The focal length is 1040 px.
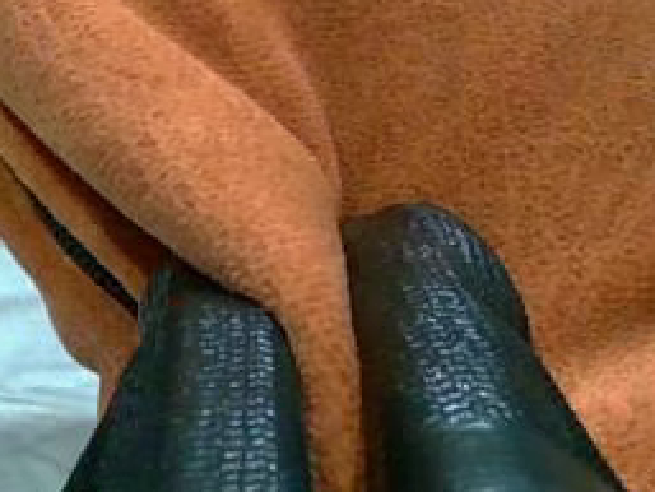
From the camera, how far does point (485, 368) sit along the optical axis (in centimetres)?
6.8

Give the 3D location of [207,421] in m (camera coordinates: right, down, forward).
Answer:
(-0.007, 0.010, 0.061)

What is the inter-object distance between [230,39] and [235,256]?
24 millimetres

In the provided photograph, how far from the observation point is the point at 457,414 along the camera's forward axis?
0.064 meters

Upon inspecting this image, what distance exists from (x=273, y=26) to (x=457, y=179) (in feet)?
0.078

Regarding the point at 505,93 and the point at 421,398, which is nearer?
the point at 421,398

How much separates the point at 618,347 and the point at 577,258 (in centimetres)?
1.0

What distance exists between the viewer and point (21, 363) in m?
0.511

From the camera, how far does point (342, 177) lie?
0.318ft

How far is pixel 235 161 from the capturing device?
0.249ft

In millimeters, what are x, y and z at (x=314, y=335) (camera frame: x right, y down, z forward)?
(-1, 6, 70)

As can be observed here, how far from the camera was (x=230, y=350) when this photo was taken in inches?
2.61

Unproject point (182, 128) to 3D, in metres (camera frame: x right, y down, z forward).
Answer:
(-0.011, -0.009, 0.076)

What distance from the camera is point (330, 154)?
0.292 ft

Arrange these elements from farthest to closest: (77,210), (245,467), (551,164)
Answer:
1. (551,164)
2. (77,210)
3. (245,467)

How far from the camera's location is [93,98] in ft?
0.251

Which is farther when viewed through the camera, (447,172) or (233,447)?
(447,172)

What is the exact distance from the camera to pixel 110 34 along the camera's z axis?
80 millimetres

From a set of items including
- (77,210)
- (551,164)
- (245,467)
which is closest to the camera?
(245,467)

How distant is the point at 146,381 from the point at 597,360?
5.6 cm

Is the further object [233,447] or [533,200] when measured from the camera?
[533,200]
